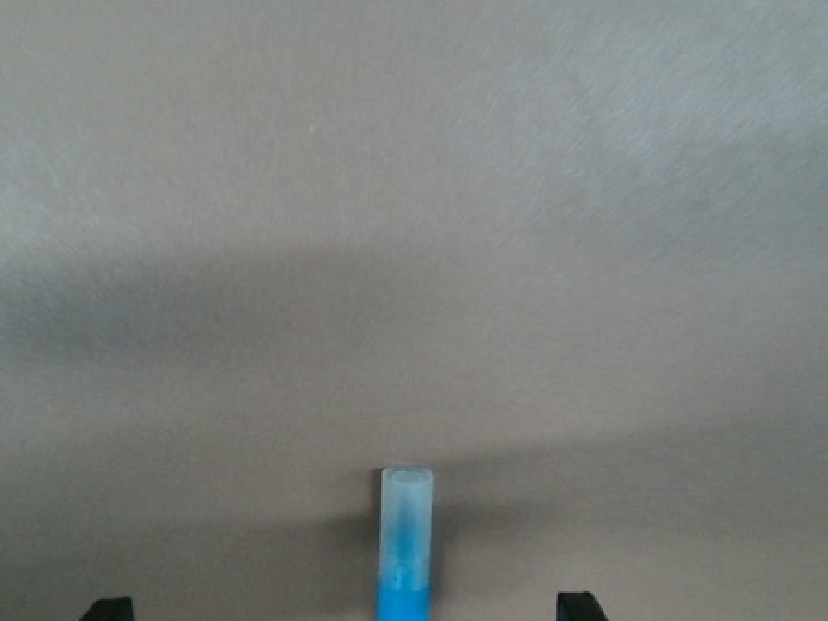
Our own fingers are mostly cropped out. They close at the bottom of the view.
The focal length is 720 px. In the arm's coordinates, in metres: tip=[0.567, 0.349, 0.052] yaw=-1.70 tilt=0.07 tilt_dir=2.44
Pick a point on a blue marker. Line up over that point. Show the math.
Blue marker: at (409, 490)
Where the gripper would land: (363, 511)
Offset right in the image: about 0.014 m
Offset up in the image: about 0.009 m
Image right, in the arm's axes = (cos(yaw), sin(yaw)) = (cos(-1.70), sin(-1.70)) = (-0.129, -0.992)
Image up, in the arm's axes = (-sin(yaw), cos(yaw)) = (0.992, -0.129)
Move = offset right * image right + offset up * image up = 0.014 * (-0.129, -0.992) + 0.009 * (0.992, -0.129) = (0.007, -0.015) m
New position = tip + move = (0.567, 0.349) + (0.007, -0.015) = (0.574, 0.334) m
Length of the move = sqrt(0.007^2 + (-0.015)^2) = 0.017 m
Lined up before the move (within 0.02 m)? 0.017 < 0.02, so yes
